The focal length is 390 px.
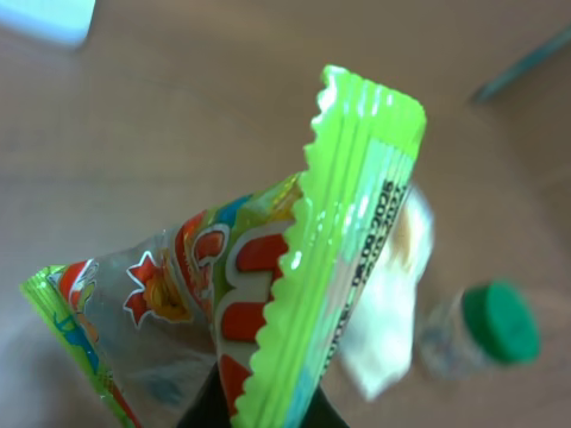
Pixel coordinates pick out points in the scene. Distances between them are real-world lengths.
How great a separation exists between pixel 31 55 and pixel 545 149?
756 mm

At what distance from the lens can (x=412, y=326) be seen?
0.347 metres

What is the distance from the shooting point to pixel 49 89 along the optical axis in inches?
11.00

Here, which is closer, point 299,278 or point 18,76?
point 299,278

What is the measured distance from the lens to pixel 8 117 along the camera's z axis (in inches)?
9.99

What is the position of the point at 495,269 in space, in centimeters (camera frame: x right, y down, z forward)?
(27.0, 7.1, 51.3)

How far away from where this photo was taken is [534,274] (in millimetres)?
565

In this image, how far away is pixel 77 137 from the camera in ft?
0.905

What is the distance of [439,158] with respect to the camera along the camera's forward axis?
571 mm

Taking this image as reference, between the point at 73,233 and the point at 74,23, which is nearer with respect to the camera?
the point at 73,233

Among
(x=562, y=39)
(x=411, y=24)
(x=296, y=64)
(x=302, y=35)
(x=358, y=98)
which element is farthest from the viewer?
(x=562, y=39)

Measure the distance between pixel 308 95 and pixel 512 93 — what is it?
0.474m

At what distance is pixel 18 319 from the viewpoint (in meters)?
0.207

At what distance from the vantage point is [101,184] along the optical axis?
0.270 metres

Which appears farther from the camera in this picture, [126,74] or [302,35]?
[302,35]

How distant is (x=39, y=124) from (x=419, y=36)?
0.539m

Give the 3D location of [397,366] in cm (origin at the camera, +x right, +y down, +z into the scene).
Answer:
(9.4, 12.9, 33.2)

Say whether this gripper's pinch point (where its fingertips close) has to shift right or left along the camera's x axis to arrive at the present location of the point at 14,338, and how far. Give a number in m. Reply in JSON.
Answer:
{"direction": "left", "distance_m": 0.143}

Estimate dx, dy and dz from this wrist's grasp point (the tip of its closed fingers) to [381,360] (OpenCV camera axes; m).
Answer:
(0.084, 0.085, 0.224)

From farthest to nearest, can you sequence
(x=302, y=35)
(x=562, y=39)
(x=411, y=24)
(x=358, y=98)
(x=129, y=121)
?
1. (x=562, y=39)
2. (x=411, y=24)
3. (x=302, y=35)
4. (x=129, y=121)
5. (x=358, y=98)

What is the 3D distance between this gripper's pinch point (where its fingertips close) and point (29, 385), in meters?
0.176

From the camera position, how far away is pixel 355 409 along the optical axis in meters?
0.303

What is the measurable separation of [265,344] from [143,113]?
0.299 meters

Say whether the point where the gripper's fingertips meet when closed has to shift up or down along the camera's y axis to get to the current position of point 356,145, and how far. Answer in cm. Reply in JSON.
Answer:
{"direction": "up", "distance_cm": 4.5}

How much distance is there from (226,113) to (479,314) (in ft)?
0.930

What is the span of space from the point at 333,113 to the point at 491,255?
53.6cm

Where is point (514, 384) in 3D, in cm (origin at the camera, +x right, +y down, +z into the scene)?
(24.4, 18.2, 42.5)
